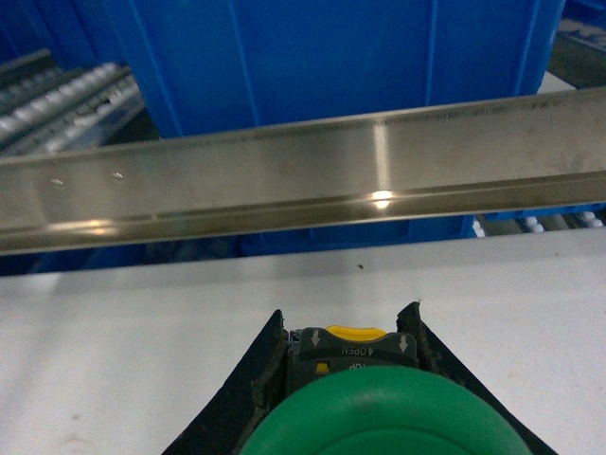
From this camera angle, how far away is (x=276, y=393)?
0.267 feet

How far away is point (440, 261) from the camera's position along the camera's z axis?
1.360 ft

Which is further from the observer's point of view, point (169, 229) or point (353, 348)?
point (169, 229)

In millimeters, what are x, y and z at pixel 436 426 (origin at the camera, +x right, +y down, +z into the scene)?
(23, 35, 70)

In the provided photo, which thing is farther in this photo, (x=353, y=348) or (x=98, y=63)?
(x=98, y=63)

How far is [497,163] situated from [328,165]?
0.139 metres

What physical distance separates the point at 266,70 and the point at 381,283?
0.237 metres

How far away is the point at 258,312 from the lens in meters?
0.400

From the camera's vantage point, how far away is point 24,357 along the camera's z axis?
406 mm

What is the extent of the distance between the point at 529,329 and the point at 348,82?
272 millimetres

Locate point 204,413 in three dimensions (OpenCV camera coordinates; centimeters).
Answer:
(-1.8, 3.1, 6.5)

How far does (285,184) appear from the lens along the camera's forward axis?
0.322 meters

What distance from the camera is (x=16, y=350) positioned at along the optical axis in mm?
414

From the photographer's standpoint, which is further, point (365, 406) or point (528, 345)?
point (528, 345)

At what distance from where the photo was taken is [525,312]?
360mm

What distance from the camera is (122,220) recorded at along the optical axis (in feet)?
1.162

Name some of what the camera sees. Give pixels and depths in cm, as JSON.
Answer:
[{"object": "green button", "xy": [379, 417], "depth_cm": 6.0}]

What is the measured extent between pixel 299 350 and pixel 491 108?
266 mm
